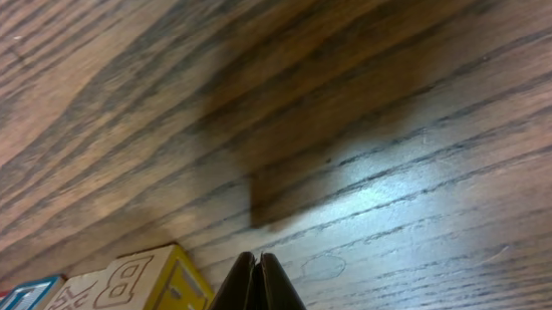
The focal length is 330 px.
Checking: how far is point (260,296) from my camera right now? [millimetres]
79 mm
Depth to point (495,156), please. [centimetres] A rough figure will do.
8 cm
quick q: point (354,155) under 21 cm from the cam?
yes
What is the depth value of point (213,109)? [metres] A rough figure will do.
0.09 m
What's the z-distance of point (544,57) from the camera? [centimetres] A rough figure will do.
7 cm
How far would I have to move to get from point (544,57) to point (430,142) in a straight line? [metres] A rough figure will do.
0.03 m
